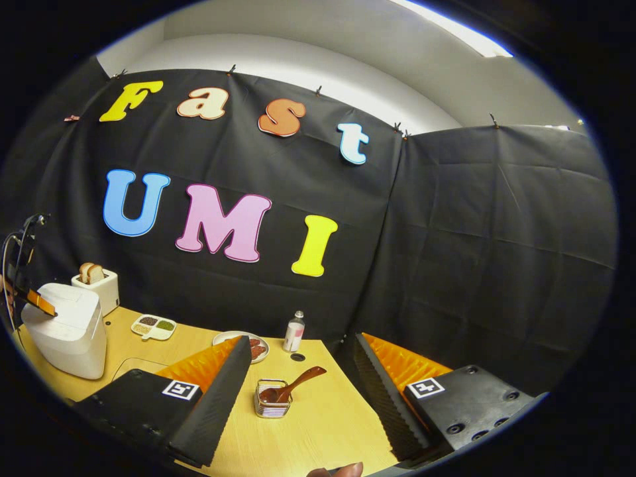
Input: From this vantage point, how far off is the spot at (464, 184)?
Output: It's about 81.0 cm away.
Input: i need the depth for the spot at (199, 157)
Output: About 72.2 cm from the camera.
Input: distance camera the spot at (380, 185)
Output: Somewhere near 109.0 cm.
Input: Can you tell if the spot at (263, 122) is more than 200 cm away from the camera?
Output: No
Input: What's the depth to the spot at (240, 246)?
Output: Roughly 81.3 cm.
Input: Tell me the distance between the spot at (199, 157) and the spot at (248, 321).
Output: About 83.0 cm, straight-line.
